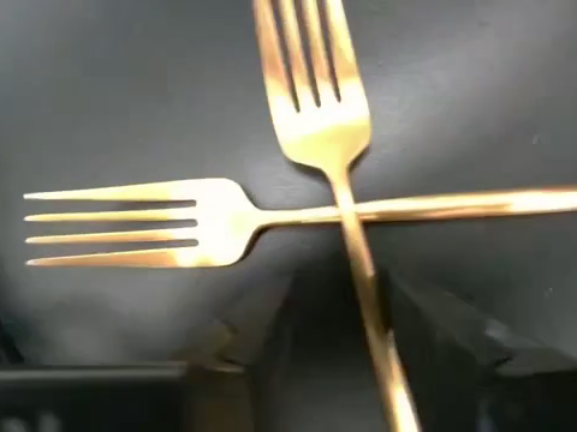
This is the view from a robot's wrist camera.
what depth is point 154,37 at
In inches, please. 5.1
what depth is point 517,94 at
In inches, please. 4.5
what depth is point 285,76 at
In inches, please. 4.7
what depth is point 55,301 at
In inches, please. 5.0
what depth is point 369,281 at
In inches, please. 4.5
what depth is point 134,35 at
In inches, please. 5.1
